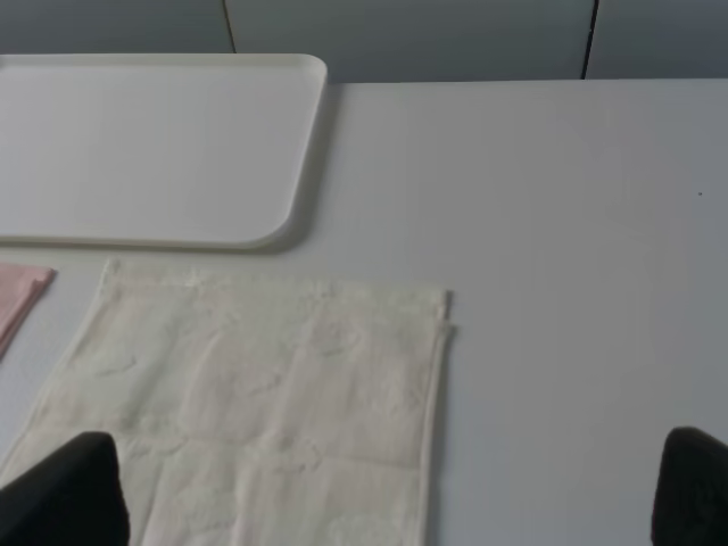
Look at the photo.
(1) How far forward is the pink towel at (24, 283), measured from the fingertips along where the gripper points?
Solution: 14 inches
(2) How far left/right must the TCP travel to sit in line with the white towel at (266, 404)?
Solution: Left: 2 inches
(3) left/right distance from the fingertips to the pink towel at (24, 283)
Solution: Left: 9 inches
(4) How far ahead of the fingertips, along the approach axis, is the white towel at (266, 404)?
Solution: 10 inches
